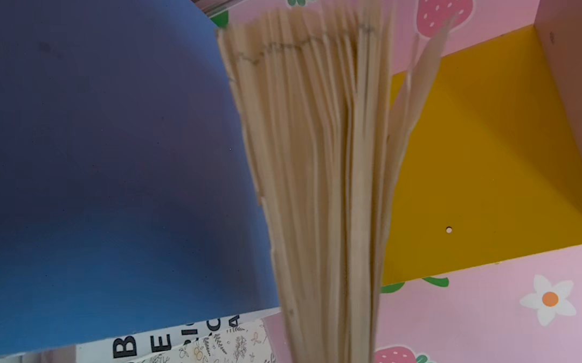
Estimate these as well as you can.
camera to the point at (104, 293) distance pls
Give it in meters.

0.156 meters.

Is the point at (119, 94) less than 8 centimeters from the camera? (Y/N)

N.

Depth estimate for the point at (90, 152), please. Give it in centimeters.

16.5 centimeters.

